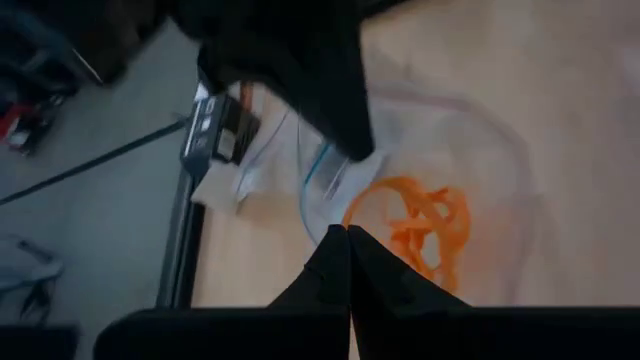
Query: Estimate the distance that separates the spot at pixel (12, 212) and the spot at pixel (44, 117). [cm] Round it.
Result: 98 cm
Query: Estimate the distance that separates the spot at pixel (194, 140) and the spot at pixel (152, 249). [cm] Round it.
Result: 145 cm
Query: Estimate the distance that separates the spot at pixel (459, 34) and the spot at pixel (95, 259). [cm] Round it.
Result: 214 cm
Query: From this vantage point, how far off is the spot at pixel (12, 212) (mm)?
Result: 2649 mm
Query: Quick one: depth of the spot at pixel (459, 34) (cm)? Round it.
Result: 36 cm
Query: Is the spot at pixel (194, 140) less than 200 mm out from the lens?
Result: no
